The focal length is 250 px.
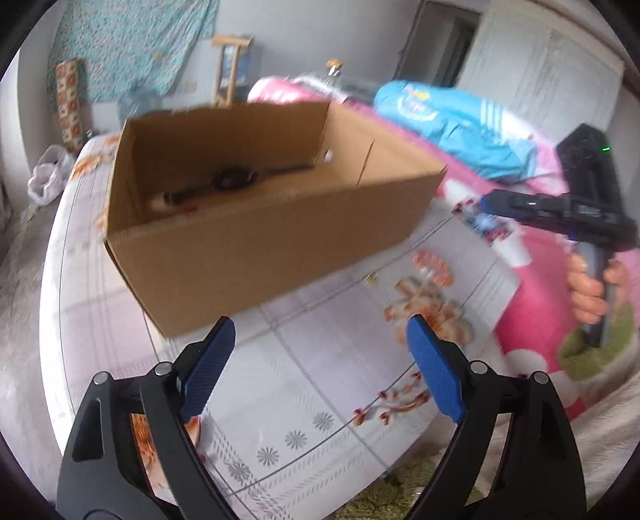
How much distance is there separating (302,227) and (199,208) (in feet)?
0.587

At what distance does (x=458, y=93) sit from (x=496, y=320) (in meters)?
0.832

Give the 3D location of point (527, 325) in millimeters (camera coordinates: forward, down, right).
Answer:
(286, 116, 338)

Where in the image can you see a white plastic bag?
(50, 175)

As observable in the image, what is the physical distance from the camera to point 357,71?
6.661ft

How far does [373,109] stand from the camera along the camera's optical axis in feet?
2.515

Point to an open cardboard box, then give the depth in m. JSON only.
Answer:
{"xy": [259, 235], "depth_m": 0.139}

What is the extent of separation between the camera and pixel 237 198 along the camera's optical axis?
0.971 feet

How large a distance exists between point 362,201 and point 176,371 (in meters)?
0.156

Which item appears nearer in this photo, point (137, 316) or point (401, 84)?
point (137, 316)

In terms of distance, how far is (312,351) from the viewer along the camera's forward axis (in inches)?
7.50

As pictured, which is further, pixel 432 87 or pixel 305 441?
pixel 432 87

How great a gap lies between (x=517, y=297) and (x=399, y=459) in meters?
0.318

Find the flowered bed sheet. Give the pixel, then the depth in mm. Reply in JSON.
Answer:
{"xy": [320, 391], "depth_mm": 168}

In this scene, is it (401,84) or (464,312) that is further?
(401,84)

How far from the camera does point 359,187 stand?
0.515 feet

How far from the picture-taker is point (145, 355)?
147 mm

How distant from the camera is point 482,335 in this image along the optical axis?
234mm

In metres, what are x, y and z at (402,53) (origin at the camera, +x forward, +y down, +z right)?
(1.770, -2.057, 0.819)

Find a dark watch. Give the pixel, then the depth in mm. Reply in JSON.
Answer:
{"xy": [236, 179], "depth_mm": 301}

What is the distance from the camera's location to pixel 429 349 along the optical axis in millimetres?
83

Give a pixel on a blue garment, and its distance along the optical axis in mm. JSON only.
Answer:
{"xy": [460, 127], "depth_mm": 571}
